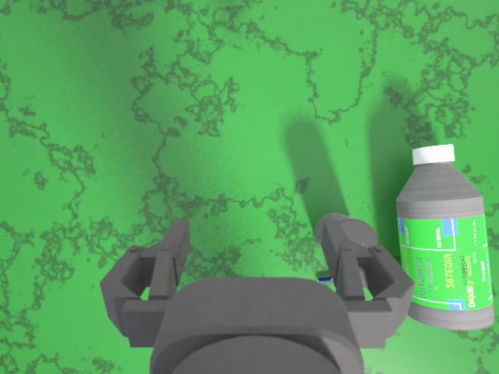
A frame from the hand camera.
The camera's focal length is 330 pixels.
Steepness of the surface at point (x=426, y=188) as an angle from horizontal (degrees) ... 52
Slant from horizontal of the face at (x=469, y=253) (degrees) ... 7
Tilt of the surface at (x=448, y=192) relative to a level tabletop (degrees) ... 35
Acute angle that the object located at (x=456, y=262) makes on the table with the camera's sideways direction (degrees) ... 85
